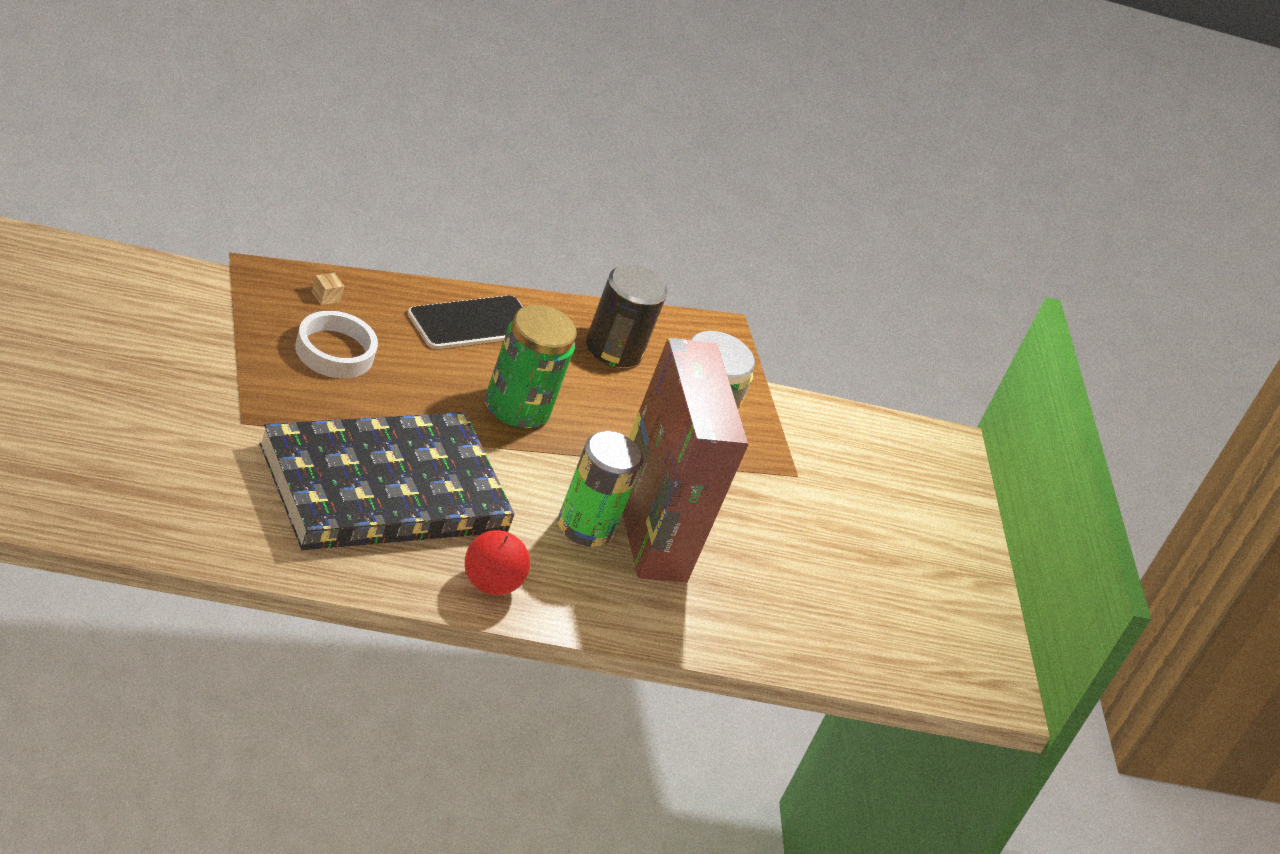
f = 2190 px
If I'm looking through this camera, how far away is the box at 682,459 in centimeters?

232 cm or so.

What is the distance between the camera and point 570,161 in centimeters?

Depth: 445 cm.

Q: distance between the phone at 464,321 and the box at 682,459 in centimeters?

~45 cm

the depth at the phone at 464,321 in centimeters?

That's 265 cm.

please estimate depth for the jar at 531,366
[centimeters]

Roughly 248 cm.

Camera-to-can at 626,316 range in centimeters?

Its depth is about 263 cm.

the depth at point 681,523 in centimeters?

Point 681,523 sits about 237 cm away.

Given point 328,532 and point 1039,201, return the one closer to the camera.

That would be point 328,532.

